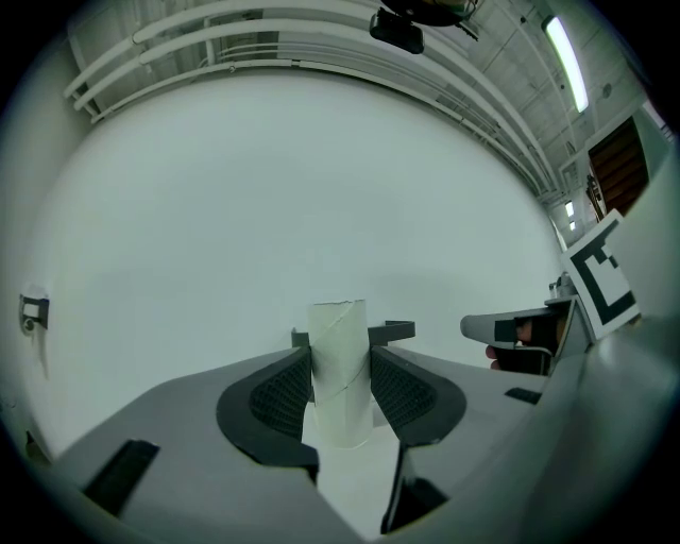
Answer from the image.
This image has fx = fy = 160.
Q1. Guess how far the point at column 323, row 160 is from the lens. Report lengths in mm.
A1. 352 mm

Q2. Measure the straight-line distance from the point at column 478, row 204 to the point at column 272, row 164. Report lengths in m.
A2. 0.699 m

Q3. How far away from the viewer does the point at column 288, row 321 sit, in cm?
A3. 25.5 cm

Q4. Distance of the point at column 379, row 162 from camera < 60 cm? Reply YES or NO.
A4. YES

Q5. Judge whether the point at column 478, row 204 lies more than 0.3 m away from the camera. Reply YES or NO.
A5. YES

